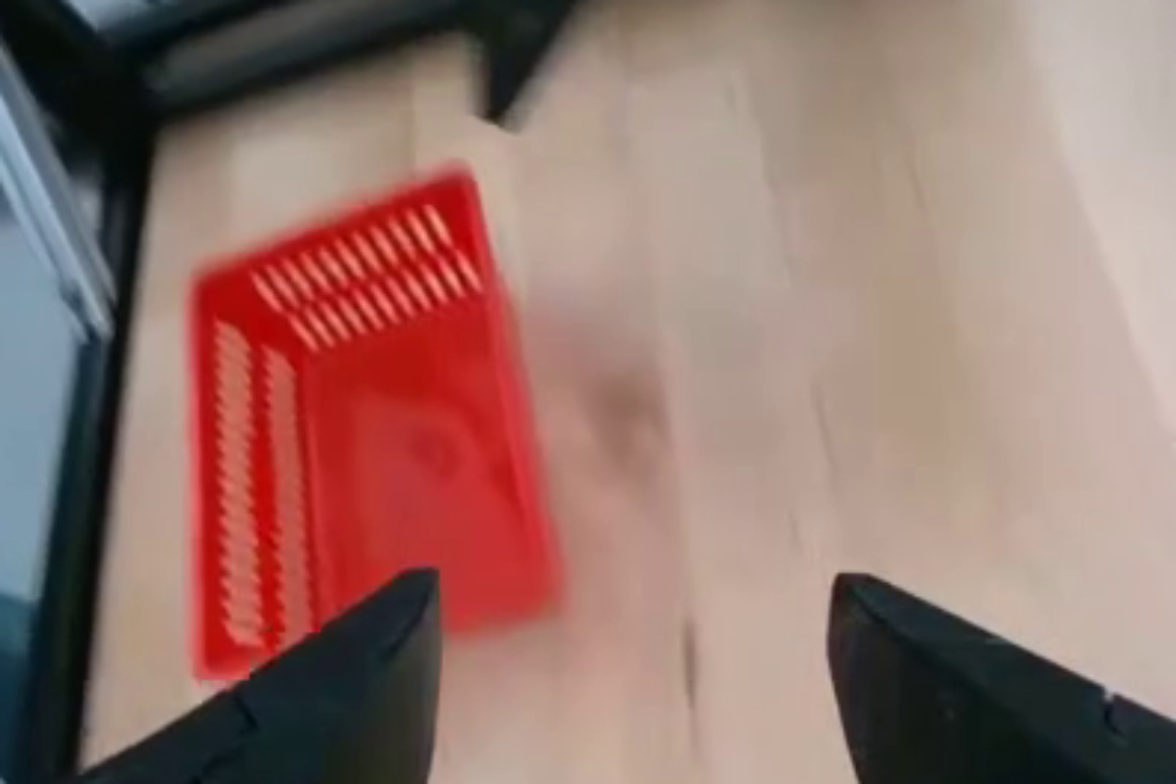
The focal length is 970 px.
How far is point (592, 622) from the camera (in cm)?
30.9
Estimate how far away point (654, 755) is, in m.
0.287
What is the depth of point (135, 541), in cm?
38.5
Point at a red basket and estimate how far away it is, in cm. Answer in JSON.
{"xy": [363, 441], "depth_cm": 36.3}
